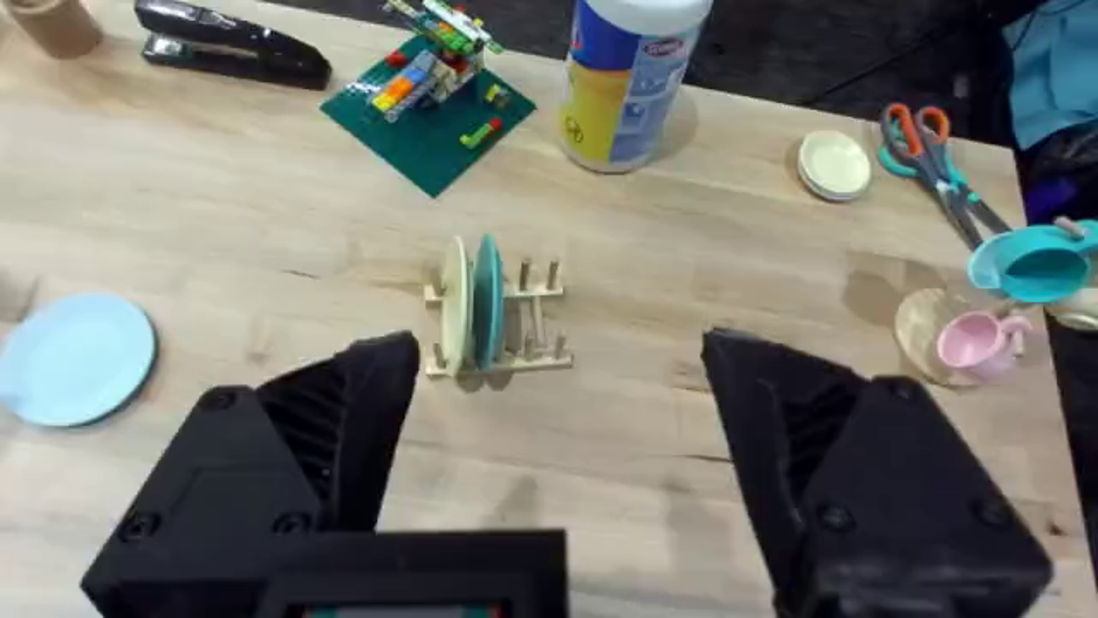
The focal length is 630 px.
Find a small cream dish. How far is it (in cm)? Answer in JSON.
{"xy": [834, 167], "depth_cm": 67.1}
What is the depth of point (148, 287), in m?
0.555
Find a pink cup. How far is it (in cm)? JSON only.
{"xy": [970, 340], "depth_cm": 56.7}
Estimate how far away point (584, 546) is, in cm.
50.7
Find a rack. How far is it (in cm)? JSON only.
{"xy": [536, 327], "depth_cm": 57.4}
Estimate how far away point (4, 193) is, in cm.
57.5
